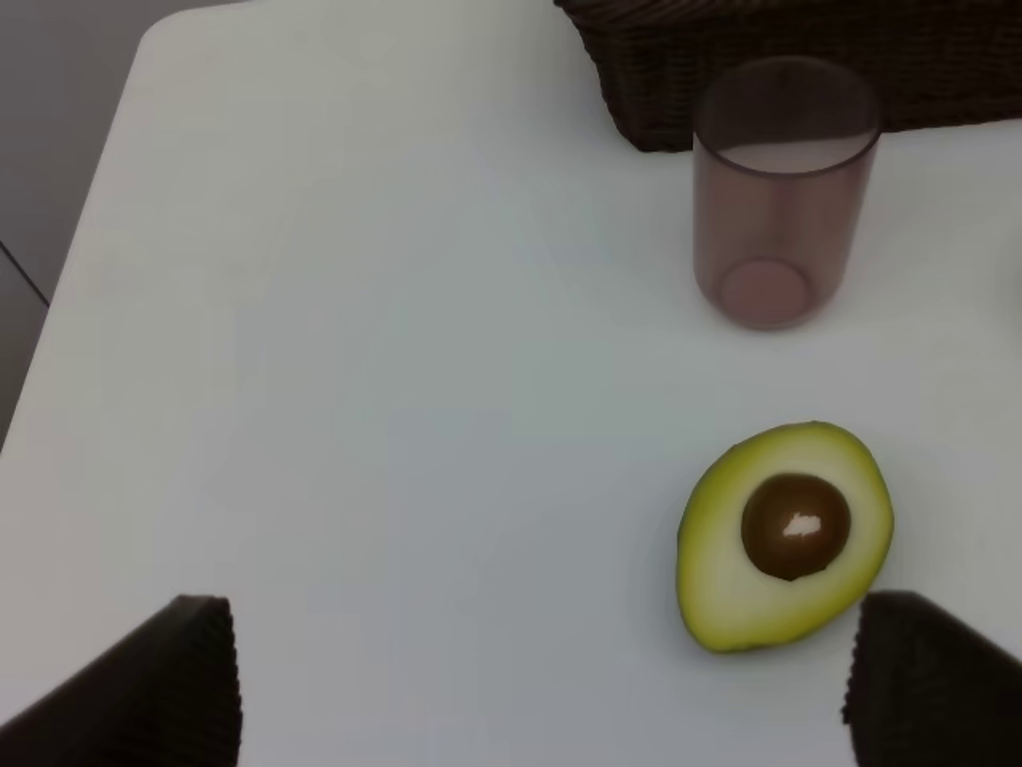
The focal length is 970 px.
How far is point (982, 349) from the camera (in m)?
0.370
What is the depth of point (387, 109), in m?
0.487
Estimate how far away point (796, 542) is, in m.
0.289
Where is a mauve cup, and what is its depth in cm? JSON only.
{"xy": [783, 192], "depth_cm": 31.7}
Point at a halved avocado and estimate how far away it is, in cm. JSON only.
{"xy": [783, 536], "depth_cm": 29.0}
